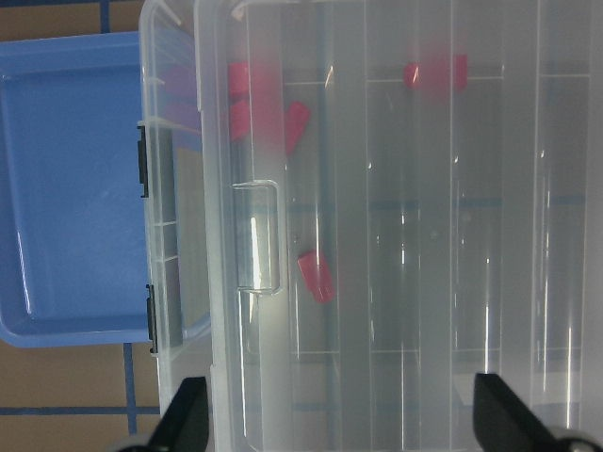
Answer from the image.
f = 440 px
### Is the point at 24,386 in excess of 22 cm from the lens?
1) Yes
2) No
1

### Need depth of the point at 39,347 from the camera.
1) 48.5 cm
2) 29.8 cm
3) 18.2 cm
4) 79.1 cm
1

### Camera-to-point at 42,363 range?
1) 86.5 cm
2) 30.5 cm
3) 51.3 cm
3

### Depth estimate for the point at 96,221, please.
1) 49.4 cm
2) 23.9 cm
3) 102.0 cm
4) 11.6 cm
1

